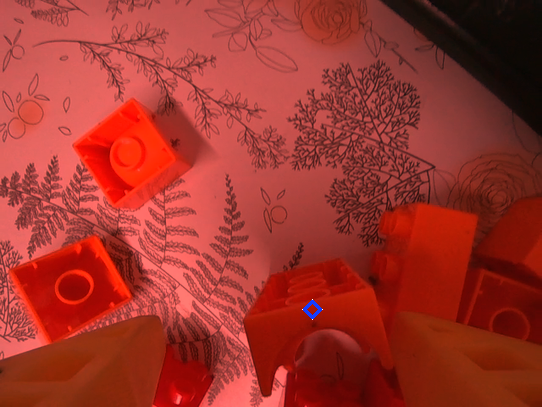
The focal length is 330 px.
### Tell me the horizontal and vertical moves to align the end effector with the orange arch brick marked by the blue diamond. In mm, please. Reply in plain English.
The gripper is lined up with the orange arch brick marked by the blue diamond once it moves 8 mm to the right and 17 mm up.

